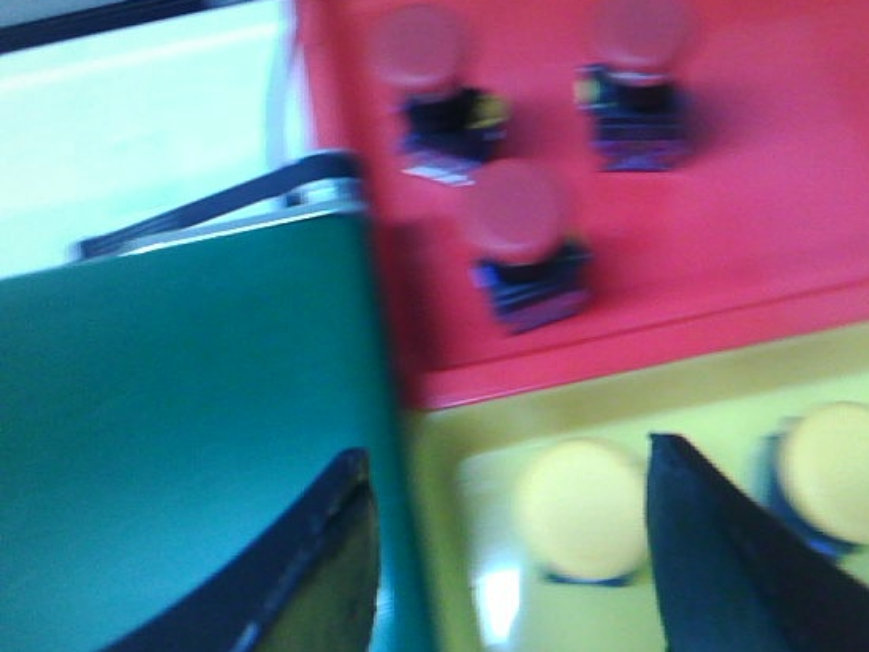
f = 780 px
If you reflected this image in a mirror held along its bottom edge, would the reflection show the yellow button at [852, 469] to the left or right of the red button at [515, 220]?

Right.

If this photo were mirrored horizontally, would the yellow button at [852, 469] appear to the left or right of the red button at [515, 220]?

Left.

